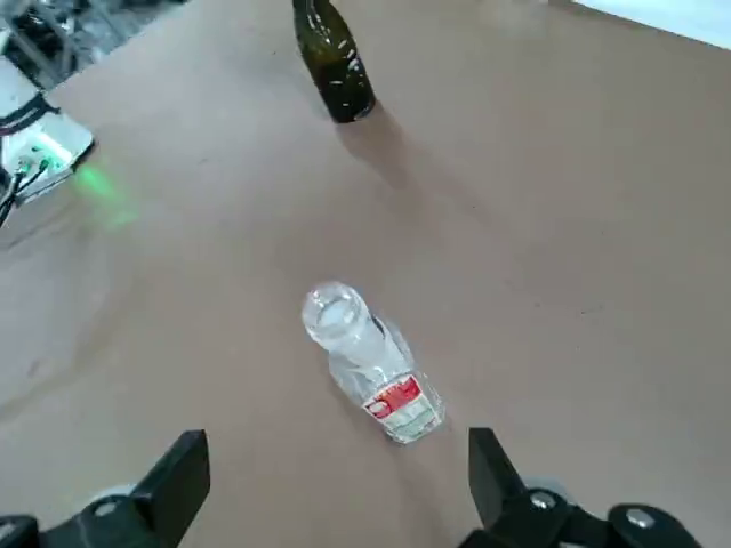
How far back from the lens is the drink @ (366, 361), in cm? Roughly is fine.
30 centimeters
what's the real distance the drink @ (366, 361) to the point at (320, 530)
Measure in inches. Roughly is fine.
8 inches
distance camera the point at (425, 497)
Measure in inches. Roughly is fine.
15 inches
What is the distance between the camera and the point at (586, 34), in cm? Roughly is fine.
67 centimeters
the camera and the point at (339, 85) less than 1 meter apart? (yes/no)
yes
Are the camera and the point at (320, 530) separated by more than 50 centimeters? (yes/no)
no
